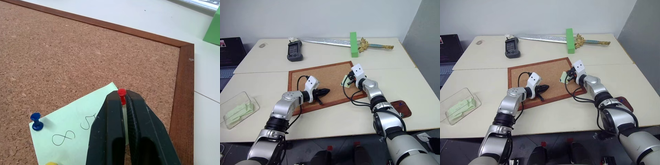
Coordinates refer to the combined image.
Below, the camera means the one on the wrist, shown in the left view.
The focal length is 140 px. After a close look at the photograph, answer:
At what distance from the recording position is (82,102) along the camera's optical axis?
0.122 meters

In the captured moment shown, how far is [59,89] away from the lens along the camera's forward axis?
130 millimetres

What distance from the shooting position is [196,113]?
13.6 cm

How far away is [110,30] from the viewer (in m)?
0.211

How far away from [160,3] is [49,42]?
28.9 centimetres

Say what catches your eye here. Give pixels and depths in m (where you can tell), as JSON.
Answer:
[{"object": "green note", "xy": [72, 134], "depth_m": 0.103}, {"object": "blue pushpin", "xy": [37, 121], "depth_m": 0.097}, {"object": "red pushpin", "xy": [122, 92], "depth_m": 0.103}, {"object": "yellow pushpin", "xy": [51, 164]}]

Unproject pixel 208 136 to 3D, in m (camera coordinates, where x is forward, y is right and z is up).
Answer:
(0.121, 0.086, -0.047)

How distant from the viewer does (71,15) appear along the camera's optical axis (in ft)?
0.768

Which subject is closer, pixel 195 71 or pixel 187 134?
pixel 187 134

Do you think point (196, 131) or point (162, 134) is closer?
point (162, 134)

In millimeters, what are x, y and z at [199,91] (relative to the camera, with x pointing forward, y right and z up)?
(155, 100, -11)

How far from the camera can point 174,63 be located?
168 millimetres

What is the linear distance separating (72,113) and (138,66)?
9.1 centimetres

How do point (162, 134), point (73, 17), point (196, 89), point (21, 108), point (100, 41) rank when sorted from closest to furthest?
point (162, 134) < point (21, 108) < point (196, 89) < point (100, 41) < point (73, 17)

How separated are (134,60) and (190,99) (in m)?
0.071

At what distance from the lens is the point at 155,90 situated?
0.137 metres

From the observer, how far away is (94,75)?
0.146 metres

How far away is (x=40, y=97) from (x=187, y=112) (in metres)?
0.130
